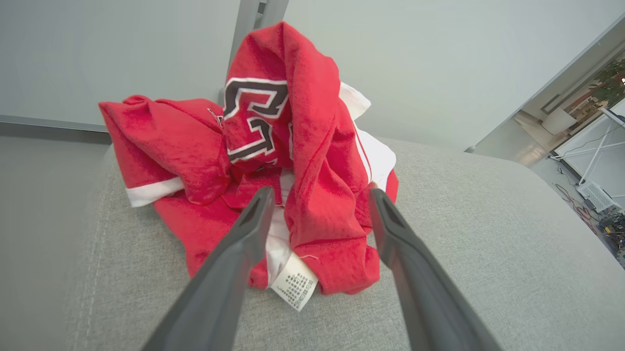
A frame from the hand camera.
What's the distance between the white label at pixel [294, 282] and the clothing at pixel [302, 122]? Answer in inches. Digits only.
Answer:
4.1
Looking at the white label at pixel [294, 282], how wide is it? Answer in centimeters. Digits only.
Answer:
2.5
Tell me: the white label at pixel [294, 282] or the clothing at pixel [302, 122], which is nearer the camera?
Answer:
clothing
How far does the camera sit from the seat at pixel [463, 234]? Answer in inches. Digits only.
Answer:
12.5
